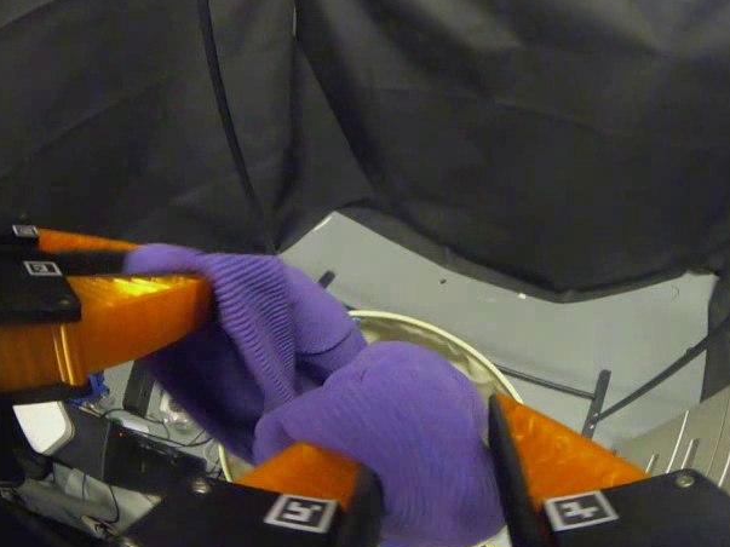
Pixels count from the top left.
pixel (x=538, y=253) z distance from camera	111.1 centimeters
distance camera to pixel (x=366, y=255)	147.7 centimeters
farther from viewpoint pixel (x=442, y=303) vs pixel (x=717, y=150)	pixel (x=442, y=303)
